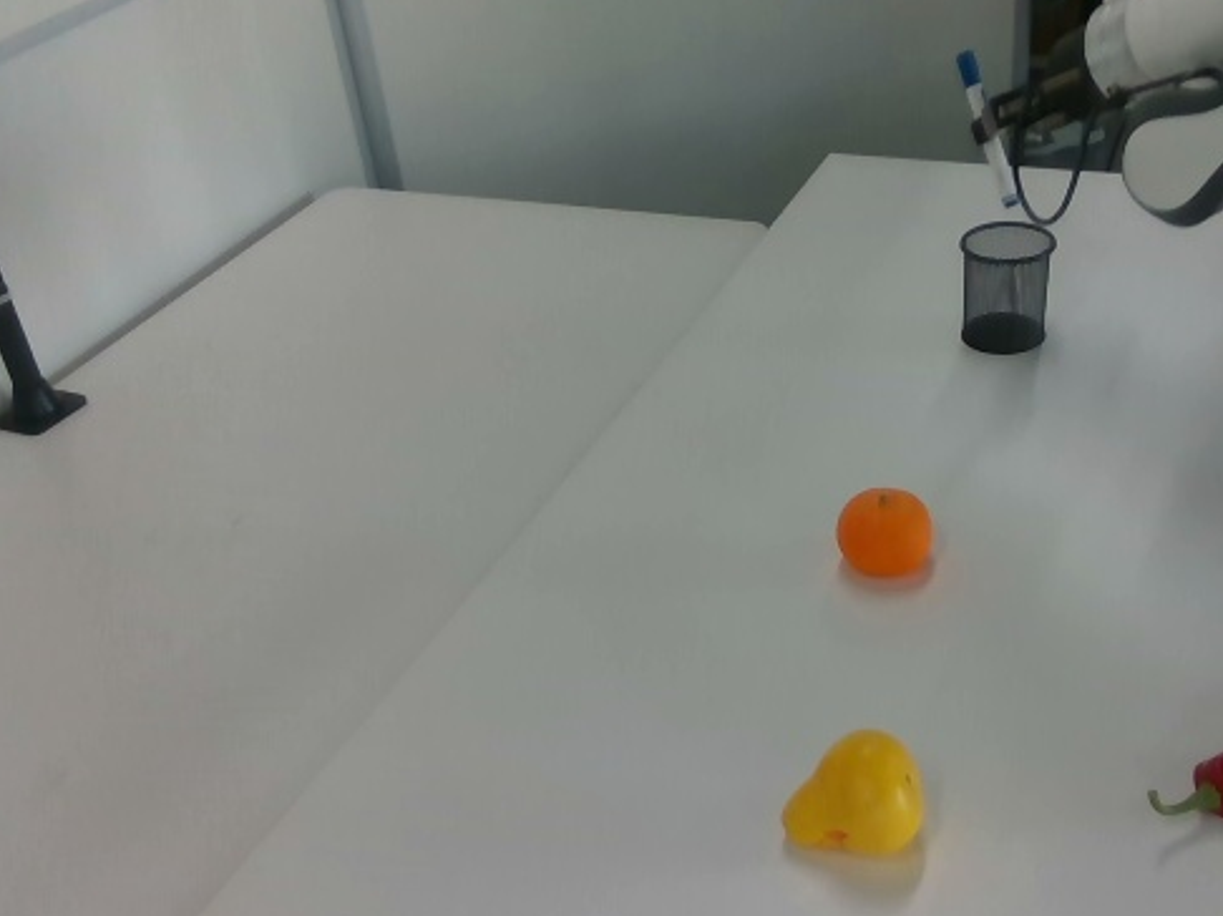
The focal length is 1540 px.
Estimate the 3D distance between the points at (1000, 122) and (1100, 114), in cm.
8.4
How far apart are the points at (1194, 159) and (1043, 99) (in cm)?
23.1
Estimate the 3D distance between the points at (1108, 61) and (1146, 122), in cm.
12.0
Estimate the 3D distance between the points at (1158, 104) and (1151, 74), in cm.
9.3
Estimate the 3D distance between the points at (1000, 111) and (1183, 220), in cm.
23.4
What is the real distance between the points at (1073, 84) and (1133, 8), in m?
0.088
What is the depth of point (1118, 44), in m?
1.203
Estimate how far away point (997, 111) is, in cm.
130.9
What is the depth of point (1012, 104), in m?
1.308
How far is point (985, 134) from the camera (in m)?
1.396
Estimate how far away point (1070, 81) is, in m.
1.265
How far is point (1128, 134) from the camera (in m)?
1.142
